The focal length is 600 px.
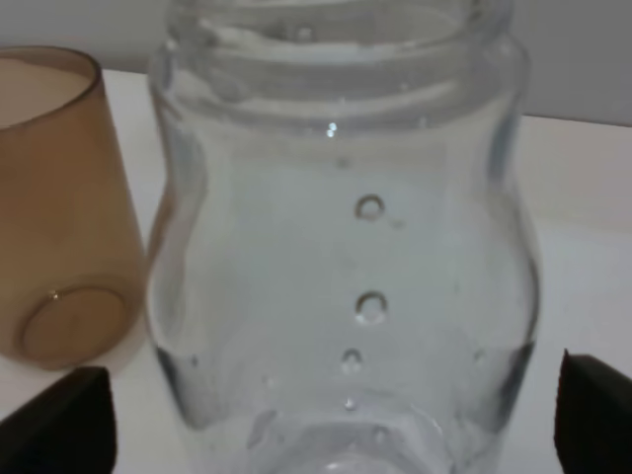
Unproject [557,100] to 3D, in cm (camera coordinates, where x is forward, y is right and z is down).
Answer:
(41.8, 16.5, -9.5)

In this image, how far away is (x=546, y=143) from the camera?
1.293 ft

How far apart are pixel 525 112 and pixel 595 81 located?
1.90 inches

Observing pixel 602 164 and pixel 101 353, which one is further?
pixel 602 164

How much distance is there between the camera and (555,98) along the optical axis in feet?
1.369

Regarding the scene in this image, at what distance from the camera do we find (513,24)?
0.399m

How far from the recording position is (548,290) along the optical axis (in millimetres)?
293

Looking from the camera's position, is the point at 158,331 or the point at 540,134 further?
the point at 540,134

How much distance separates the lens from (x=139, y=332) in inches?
10.83

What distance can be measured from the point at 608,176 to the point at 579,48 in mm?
90

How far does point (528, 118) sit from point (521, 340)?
20.9 centimetres

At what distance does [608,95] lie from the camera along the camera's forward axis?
40.2 centimetres

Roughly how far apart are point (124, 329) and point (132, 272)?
1.09 inches

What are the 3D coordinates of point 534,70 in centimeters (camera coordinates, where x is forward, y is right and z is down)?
(41.3, 14.7, -11.4)

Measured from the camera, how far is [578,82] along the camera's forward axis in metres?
0.405

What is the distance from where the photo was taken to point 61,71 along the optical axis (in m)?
0.232

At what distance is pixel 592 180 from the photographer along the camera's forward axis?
1.183 feet

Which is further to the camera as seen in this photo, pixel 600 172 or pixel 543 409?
pixel 600 172

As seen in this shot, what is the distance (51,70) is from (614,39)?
12.96 inches

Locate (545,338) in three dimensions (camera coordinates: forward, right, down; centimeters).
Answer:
(27.0, 10.1, 4.5)

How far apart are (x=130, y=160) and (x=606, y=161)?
30.1 centimetres
